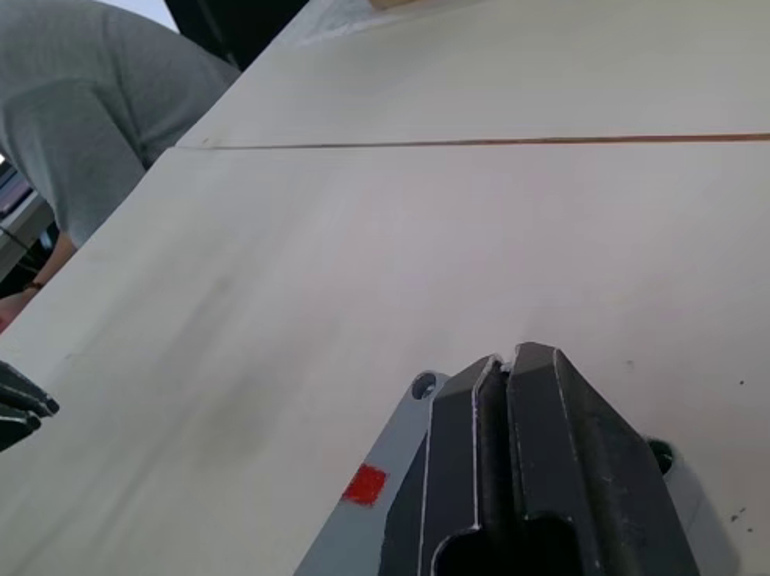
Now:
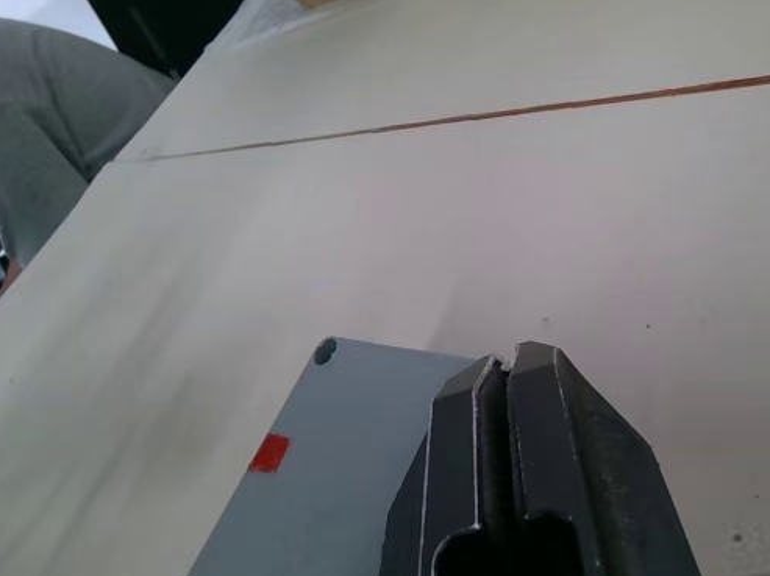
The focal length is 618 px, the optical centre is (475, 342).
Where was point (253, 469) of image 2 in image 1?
[347, 499]
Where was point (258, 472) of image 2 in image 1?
[353, 503]
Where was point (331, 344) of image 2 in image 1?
[430, 378]
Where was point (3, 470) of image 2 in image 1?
[58, 448]
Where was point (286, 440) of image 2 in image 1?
[383, 475]
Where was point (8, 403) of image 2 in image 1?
[63, 381]
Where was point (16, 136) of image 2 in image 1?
[79, 112]
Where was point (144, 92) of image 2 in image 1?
[205, 78]
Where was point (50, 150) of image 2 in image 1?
[110, 128]
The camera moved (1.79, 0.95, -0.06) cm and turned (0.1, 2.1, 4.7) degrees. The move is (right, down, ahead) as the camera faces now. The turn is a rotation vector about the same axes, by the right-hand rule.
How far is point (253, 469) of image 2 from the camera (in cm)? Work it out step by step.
In image 1: (347, 499)
Lens distortion: small
Without the rotation = (347, 499) rotated by (-0.1, -2.1, -4.7) degrees = (337, 512)
Shift in x = 337 - 253 = 84 px
Pixels from centre = 337 - 475 = -138 px
Depth = (focal length * move right - pixels from centre * move ahead) / shift = (618 * 1.79 - (-138) * (-0.06)) / 84 = (1106.22 - 8.28) / 84 = 1097.94 / 84 = 13.1 cm
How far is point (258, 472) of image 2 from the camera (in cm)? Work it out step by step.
In image 1: (353, 503)
Lens distortion: small
Without the rotation = (353, 503) rotated by (-0.1, -2.1, -4.7) degrees = (343, 516)
Shift in x = 343 - 258 = 85 px
Pixels from centre = 343 - 475 = -132 px
Depth = (focal length * move right - pixels from centre * move ahead) / shift = (618 * 1.79 - (-132) * (-0.06)) / 85 = (1106.22 - 7.92) / 85 = 1098.3 / 85 = 12.9 cm
